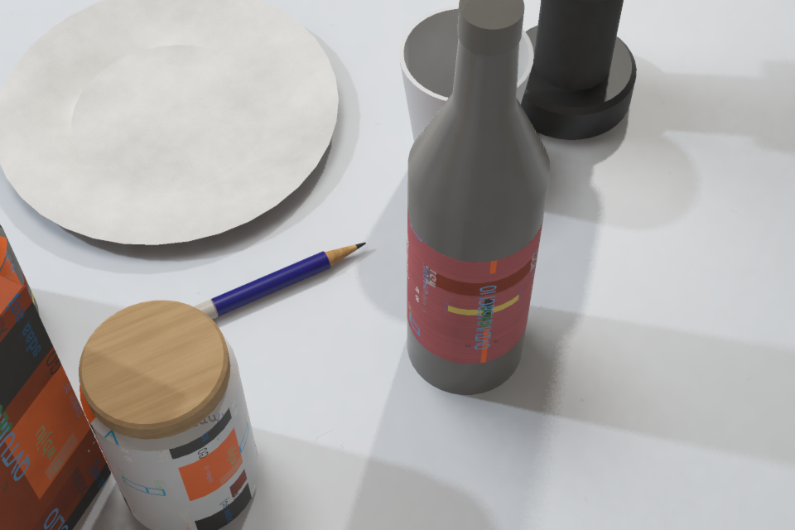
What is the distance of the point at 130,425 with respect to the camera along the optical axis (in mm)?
620

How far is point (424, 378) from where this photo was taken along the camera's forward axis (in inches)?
31.24

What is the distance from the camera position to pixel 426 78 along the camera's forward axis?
86.1 cm

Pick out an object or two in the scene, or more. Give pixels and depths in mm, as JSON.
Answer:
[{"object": "marker", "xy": [274, 281], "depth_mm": 824}, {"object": "bottle", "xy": [475, 213], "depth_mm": 632}]

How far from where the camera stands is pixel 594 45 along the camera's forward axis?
0.85m

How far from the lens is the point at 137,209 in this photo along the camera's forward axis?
860 millimetres

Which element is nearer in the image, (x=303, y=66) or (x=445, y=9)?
(x=445, y=9)

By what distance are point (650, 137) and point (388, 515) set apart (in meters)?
0.35

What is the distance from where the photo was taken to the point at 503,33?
0.56m

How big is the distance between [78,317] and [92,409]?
204mm

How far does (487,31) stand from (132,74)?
458mm

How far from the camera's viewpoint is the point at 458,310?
706mm

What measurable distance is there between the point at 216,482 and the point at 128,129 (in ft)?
1.08

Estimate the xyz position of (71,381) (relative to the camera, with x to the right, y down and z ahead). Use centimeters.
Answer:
(-21.0, 7.5, 79.5)

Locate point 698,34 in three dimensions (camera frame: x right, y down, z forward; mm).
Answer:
(236, -181, 968)

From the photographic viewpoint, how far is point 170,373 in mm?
635

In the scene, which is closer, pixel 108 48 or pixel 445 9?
pixel 445 9
